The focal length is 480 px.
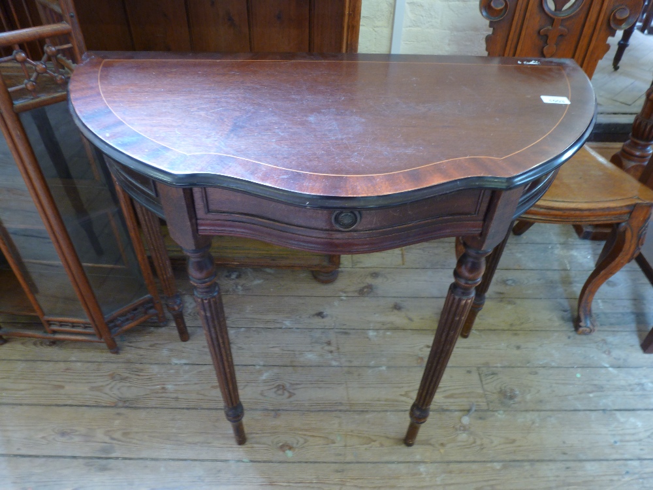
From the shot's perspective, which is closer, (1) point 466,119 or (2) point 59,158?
(1) point 466,119

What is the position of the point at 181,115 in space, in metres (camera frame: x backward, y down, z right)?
(-0.89, -0.24, -0.27)

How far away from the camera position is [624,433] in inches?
52.4

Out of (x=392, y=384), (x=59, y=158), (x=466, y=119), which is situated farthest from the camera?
(x=392, y=384)

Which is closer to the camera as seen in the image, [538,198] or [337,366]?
[538,198]

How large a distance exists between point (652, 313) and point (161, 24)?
1.90 m

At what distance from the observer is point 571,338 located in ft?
5.23

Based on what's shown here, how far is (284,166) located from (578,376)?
4.04ft

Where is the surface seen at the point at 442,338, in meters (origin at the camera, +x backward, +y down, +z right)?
(-1.02, 0.20, 0.25)

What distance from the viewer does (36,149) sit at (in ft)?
3.73

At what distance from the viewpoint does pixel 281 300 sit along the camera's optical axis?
169cm

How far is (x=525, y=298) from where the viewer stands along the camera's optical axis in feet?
5.67

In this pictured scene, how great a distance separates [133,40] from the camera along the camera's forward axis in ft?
4.87

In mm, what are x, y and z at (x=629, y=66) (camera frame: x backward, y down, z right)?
(-2865, -1075, 1821)

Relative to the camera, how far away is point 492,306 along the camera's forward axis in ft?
5.57

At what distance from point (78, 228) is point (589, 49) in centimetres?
157

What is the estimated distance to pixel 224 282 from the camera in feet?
5.74

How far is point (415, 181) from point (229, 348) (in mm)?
587

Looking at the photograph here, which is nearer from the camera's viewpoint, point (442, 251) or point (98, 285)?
point (98, 285)

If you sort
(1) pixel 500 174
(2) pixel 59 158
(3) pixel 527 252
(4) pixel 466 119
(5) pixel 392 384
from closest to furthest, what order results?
(1) pixel 500 174, (4) pixel 466 119, (2) pixel 59 158, (5) pixel 392 384, (3) pixel 527 252

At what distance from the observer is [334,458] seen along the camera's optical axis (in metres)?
1.25

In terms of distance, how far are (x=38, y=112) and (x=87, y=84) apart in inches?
8.7

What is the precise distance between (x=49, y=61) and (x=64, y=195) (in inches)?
14.5
